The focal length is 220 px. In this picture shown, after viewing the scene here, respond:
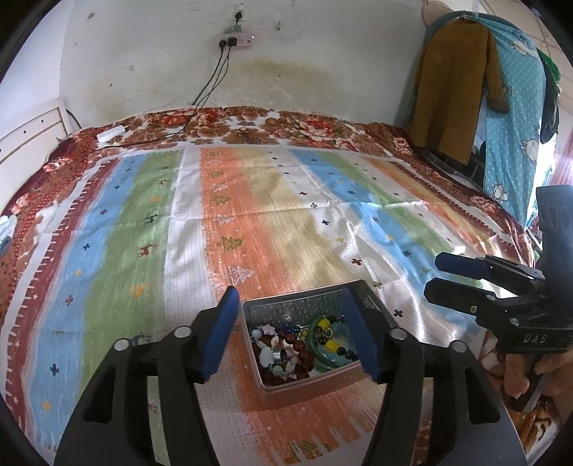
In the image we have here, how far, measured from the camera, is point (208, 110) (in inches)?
35.00

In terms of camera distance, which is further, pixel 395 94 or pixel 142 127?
pixel 395 94

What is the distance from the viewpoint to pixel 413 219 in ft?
1.726

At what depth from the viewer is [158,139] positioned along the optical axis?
69.8cm

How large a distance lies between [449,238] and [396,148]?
820 millimetres

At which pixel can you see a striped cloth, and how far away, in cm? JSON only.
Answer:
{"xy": [251, 222], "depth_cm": 40.4}

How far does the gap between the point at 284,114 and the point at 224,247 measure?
2.988ft

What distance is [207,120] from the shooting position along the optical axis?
0.859m

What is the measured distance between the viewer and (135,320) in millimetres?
201

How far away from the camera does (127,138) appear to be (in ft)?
2.177

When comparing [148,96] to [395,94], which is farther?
[395,94]

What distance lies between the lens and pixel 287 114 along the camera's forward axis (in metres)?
0.992

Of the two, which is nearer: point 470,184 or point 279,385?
point 279,385

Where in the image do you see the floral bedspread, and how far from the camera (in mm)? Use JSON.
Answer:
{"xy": [251, 122], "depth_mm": 916}

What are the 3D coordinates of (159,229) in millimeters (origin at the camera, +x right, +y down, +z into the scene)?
(-230, -13, 340)

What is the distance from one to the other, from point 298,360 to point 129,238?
331 millimetres

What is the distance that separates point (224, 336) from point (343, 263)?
0.292 meters

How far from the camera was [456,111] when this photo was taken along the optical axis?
78.1 centimetres

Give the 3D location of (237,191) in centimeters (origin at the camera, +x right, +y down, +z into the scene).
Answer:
(-12.1, -10.3, 48.3)

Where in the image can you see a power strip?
[236,39]
